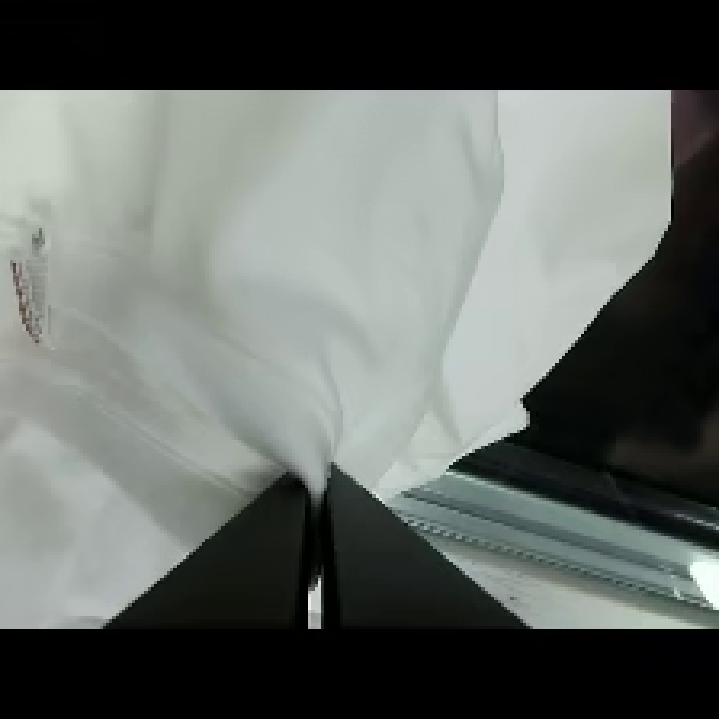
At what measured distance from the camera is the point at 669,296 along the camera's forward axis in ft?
1.104

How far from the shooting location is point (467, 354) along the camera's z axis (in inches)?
13.14

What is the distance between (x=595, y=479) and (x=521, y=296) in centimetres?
11.7

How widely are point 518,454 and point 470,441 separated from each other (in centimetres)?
4.2

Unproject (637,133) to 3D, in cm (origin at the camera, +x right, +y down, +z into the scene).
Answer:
(13.2, -10.8, 30.1)

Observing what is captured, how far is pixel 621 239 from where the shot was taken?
320 mm

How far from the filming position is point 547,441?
372mm

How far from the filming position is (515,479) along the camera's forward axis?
382mm

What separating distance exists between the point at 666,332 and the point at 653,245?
0.149ft

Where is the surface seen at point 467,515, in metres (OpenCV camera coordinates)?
(0.082, 0.062, 0.391)

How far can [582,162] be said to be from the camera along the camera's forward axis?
12.01 inches

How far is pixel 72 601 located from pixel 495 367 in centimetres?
23.9

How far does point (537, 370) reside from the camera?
0.339 metres

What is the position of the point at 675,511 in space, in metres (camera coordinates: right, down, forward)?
(0.193, 0.060, 0.392)

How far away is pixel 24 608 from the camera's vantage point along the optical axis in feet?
1.231

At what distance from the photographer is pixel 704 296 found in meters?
0.336

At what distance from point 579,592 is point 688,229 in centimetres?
19.9

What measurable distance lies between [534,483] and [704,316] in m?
0.113
